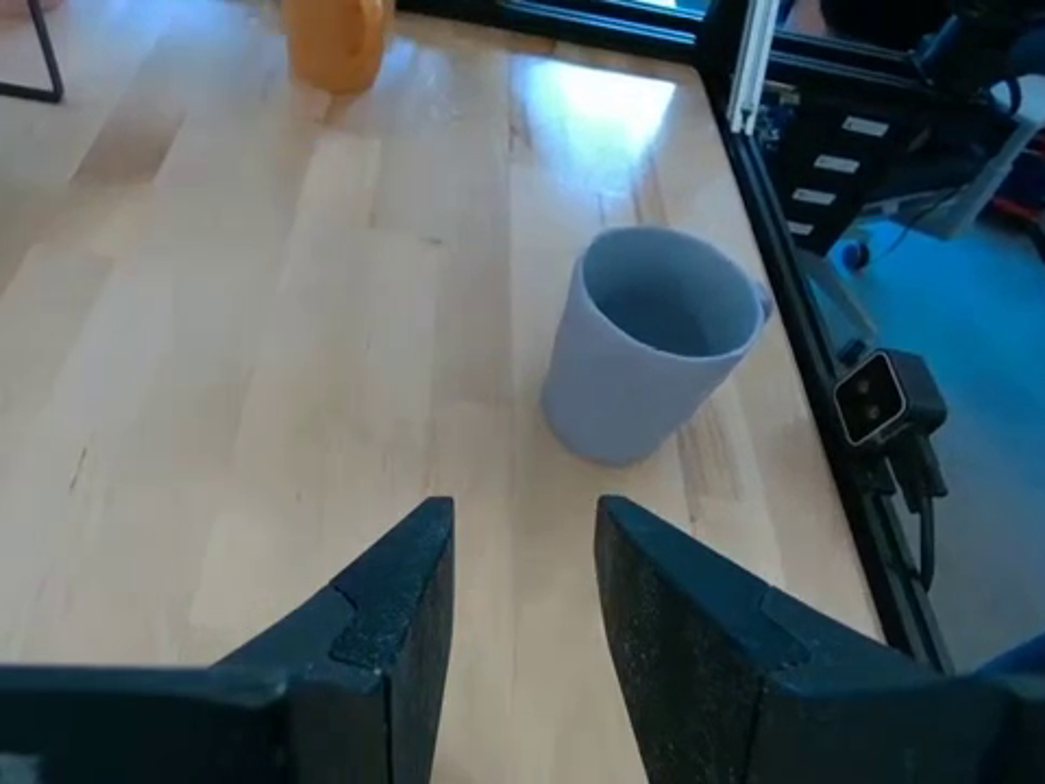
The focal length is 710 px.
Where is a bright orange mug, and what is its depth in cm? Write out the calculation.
Pixel: (342, 64)
Endpoints: (288, 46), (384, 46)
Size in pixels = 384 - 288 = 96 px
True size: about 7.6 cm
Depth = focal length * true size / size in pixels = 710 * 7.6 / 96 = 56.2 cm
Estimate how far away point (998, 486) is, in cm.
166.5
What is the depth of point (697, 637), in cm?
7.0
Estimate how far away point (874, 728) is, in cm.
4.5
